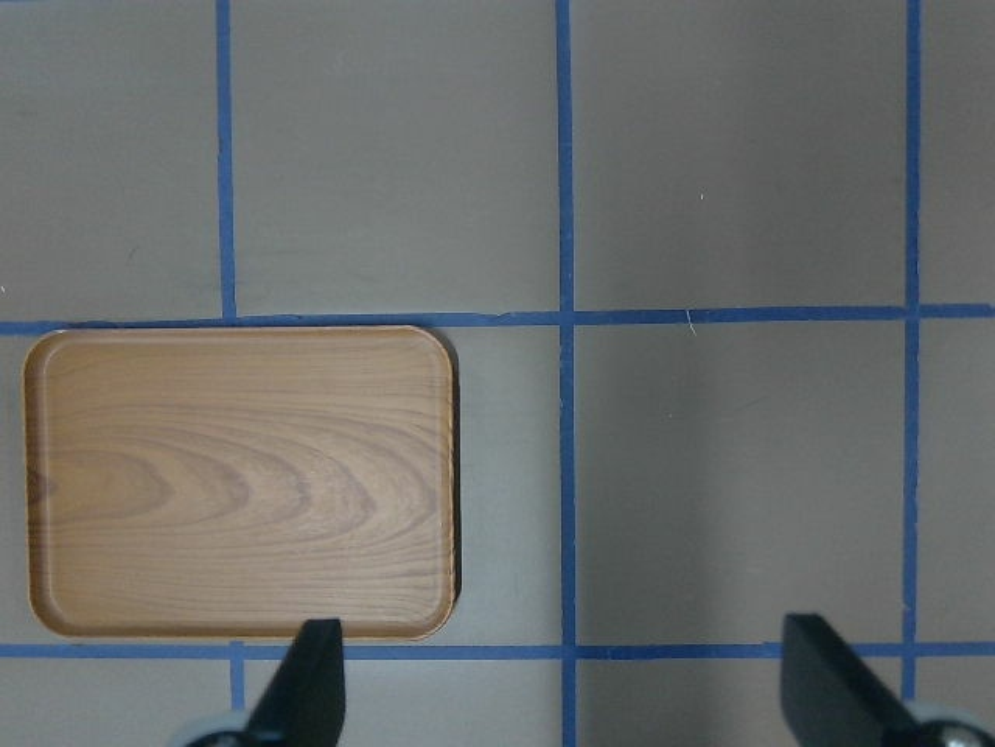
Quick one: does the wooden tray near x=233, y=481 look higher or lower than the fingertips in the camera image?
higher

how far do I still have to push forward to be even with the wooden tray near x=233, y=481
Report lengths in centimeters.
approx. 35.6 centimeters

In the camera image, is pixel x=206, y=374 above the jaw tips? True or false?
true

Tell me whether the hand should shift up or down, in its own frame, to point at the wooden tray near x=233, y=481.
down

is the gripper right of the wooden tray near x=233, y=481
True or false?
true

